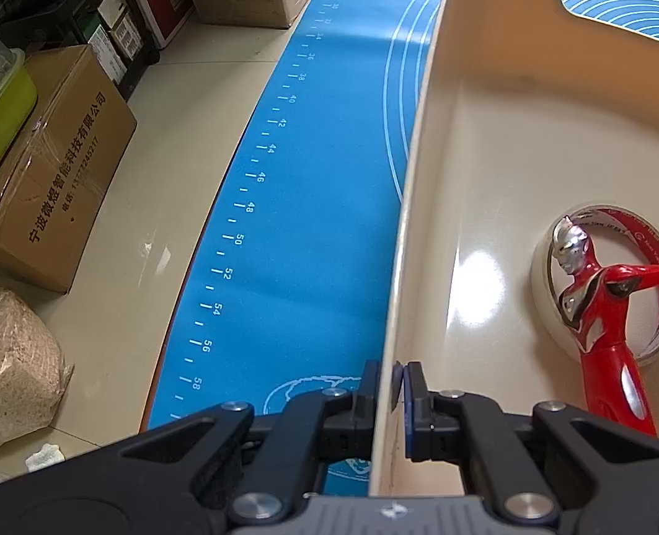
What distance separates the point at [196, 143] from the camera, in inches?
33.8 in

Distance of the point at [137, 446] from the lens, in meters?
0.074 m

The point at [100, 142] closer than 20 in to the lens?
No

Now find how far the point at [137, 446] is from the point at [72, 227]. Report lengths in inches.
32.1 in

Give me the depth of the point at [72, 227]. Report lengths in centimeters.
75.2 cm

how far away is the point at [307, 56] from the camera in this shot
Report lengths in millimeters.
289 mm

